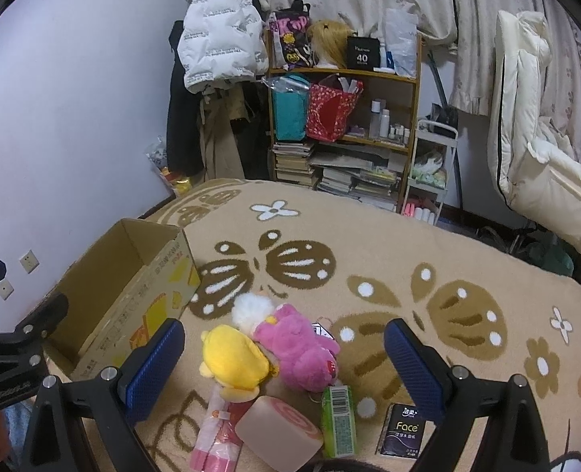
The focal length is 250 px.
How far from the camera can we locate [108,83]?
31.03 inches

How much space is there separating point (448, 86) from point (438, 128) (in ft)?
1.159

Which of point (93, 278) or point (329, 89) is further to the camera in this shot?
point (329, 89)

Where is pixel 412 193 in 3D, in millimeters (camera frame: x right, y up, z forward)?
(644, 229, 1176)

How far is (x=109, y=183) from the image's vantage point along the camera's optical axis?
100.3cm

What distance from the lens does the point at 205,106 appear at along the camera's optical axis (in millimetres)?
1024

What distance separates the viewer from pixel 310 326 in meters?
0.271

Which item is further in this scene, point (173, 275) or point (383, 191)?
point (383, 191)

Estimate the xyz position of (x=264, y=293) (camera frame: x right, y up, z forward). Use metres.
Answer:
(-0.039, -0.086, 0.363)

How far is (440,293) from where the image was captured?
0.347 m

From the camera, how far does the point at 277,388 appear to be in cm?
25.3

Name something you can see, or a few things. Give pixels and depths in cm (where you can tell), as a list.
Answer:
- cluttered shelf [341,117]: 96.4 cm
- pink packet [217,446]: 17.7 cm
- dark Face tissue pack [403,429]: 18.2 cm
- cream quilt [541,158]
- pink plush [300,350]: 25.0 cm
- pink swirl-roll cushion [279,433]: 17.1 cm

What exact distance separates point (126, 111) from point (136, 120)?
0.081m

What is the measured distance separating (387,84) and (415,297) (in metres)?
1.135

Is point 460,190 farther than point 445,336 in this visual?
Yes

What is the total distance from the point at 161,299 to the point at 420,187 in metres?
1.094

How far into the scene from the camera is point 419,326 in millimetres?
306

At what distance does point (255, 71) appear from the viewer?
2.867ft
